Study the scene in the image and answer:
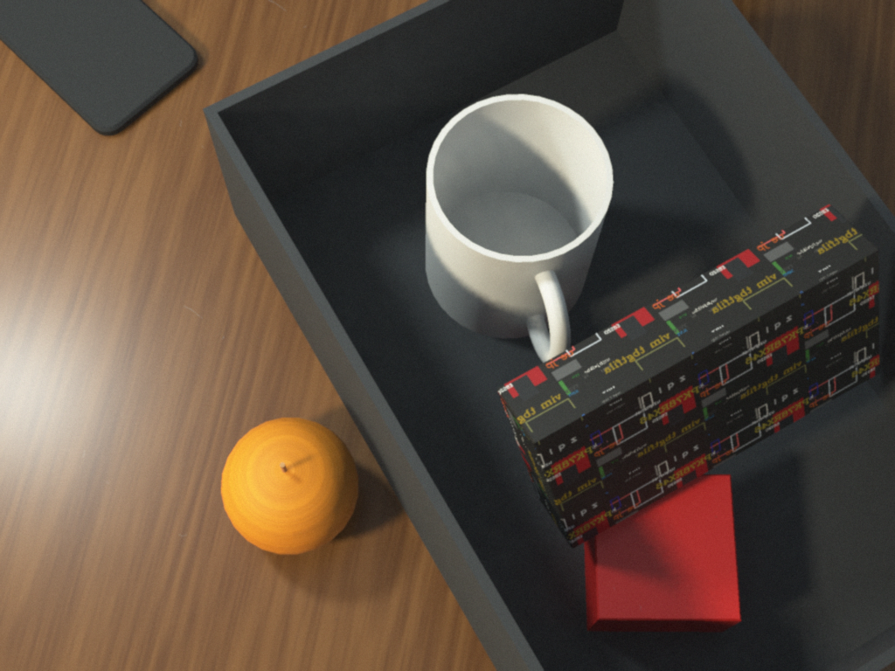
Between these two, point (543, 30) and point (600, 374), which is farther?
point (543, 30)

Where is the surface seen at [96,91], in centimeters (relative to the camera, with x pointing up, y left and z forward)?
(14.2, 20.4, 77.3)

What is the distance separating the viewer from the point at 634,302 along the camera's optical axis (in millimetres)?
741

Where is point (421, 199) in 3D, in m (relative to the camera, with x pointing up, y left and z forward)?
(0.078, 0.015, 0.759)

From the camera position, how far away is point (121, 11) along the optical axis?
0.79 m

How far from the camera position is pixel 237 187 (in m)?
0.68

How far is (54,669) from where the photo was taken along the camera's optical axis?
0.67 metres

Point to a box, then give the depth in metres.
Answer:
(668, 564), 0.648 metres

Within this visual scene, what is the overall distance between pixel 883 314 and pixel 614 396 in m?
0.18

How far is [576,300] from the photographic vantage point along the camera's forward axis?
2.410 feet

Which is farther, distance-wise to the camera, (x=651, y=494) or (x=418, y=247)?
(x=418, y=247)

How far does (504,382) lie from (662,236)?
12.7cm

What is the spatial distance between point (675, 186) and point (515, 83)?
113mm

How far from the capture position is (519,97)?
661 millimetres

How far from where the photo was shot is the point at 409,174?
30.11 inches

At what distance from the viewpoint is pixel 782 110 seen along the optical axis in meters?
0.67

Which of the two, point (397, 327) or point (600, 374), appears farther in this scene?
point (397, 327)

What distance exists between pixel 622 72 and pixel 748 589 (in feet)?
1.02
